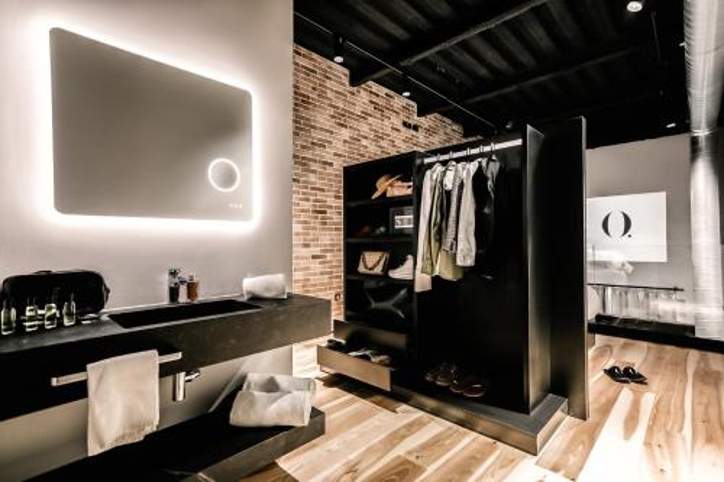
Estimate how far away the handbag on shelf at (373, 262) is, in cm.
337.9
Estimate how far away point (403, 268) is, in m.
3.12
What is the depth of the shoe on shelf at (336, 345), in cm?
331.6
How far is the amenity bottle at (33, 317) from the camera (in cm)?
132.4
